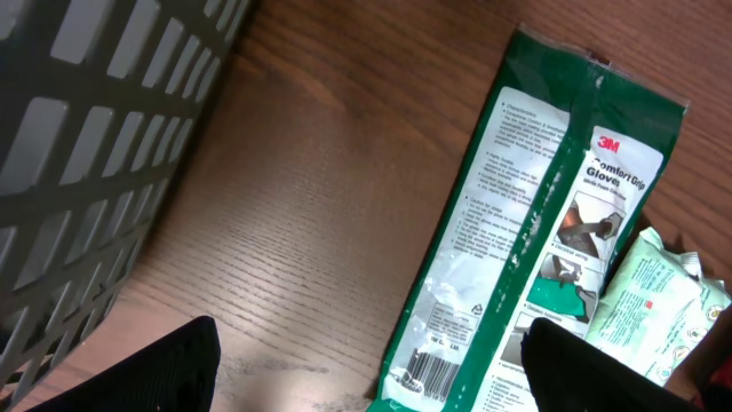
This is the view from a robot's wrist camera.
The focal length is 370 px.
### Which is the more faraway one, point (60,283) or point (170,221)? Reply in plain English.
Between point (60,283) and point (170,221), the one lying at greater depth is point (170,221).

### Is point (627,200) less than 0.1 m out from the lens?
nope

### Depth estimate for point (637,276), please. (in meters) Reply in plain English.
Point (637,276) lies at roughly 0.266 m from the camera.

### Which of these is closer to the viewer: point (176,90) or point (126,104)? Reply in plain English.
Between point (176,90) and point (126,104), the one more in the foreground is point (126,104).

### Please tell me the depth of point (602,292) as seen from the camera. (in meters) Reply in plain English.
The camera is separated from point (602,292) by 0.275 m.

### Could you work out the distance between point (126,104) and point (170,221) (meters)? Reply in plain English.
Point (170,221) lies at a distance from point (126,104) of about 0.152 m.

